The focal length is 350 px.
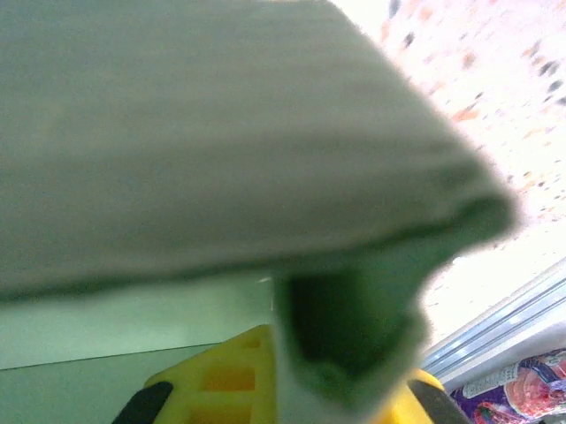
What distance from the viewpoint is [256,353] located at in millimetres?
73

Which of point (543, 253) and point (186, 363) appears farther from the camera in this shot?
point (543, 253)

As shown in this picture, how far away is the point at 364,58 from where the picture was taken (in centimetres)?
5.9

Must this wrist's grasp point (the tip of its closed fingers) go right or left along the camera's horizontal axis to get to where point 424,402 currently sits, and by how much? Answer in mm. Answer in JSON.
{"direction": "right", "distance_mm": 21}

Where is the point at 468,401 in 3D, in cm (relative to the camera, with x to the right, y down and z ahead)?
(16.8, 17.0, 31.3)

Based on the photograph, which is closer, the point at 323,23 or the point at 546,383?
the point at 323,23

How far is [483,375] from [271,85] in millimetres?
336

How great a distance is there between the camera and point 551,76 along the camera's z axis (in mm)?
72

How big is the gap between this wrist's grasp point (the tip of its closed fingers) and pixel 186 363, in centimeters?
3.2

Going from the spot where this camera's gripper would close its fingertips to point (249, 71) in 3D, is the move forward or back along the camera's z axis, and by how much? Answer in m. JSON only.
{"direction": "back", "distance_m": 0.036}

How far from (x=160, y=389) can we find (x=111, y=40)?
57 mm

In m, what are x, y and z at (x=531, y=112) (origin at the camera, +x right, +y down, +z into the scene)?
(0.057, -0.024, 0.079)

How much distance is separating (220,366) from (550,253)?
0.146 m

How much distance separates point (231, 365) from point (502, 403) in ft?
1.047

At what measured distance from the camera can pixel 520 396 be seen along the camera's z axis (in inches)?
10.92

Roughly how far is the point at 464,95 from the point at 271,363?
6.7cm

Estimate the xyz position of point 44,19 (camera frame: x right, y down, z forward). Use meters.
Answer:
(-0.031, -0.026, 0.045)

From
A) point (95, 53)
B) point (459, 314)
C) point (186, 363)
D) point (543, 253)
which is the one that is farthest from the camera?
point (459, 314)

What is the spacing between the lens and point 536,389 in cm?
26.8

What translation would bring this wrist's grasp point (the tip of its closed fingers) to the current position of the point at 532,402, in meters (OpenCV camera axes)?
(0.196, 0.114, 0.179)

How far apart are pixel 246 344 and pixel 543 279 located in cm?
16.0

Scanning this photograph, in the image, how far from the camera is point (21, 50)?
47mm

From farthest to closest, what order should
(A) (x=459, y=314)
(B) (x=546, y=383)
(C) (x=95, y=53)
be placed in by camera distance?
(B) (x=546, y=383)
(A) (x=459, y=314)
(C) (x=95, y=53)

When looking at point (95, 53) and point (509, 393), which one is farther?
point (509, 393)

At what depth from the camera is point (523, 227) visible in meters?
0.121

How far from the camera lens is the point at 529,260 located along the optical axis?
0.473ft

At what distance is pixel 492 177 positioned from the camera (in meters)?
0.094
